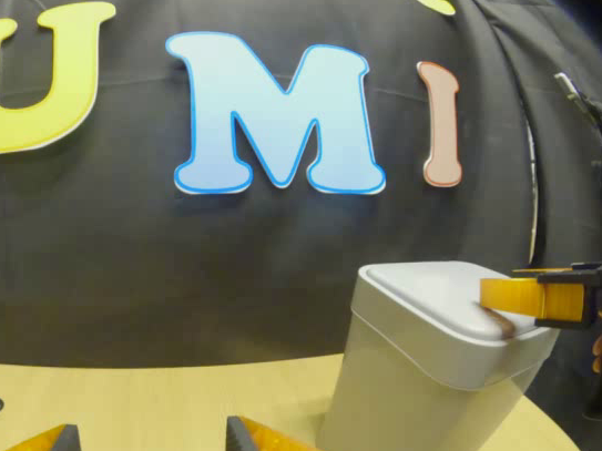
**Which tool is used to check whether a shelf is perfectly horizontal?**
A spirit level

**Depth estimate for point 134,242, please. (Unit: centimeters)**
51.8 centimeters.

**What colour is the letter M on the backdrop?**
The letter M is light blue with a darker blue outline.

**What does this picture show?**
A pale container with a lid is tilted on a light wooden surface beside orange and black gripper parts, with colourful cut-out letters on a dark backdrop behind it.

**For point 154,344 and the bare wooden desktop at 124,417, how much farther from the camera is the first? (Unit: centimeters)**
13.4 centimeters.

**At what distance from the camera does the white desktop garbage bin at 425,383 appear? (Unit: centimeters)**
27.7 centimeters.

**How far off is point 165,229 from whoever took this picture? (Unit: centimeters)**
53.6 centimeters.

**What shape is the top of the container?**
It is roughly rectangular with rounded corners.

